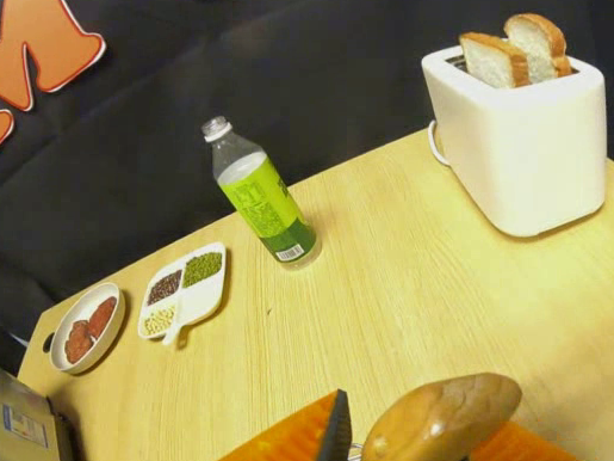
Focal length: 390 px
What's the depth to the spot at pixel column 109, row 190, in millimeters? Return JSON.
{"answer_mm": 638}

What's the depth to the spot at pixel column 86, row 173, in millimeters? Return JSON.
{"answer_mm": 611}

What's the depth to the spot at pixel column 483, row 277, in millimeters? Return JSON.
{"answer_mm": 314}

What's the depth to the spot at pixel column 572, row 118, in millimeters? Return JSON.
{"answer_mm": 224}

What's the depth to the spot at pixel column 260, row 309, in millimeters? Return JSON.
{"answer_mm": 429}

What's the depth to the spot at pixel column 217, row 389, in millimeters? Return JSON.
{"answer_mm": 362}

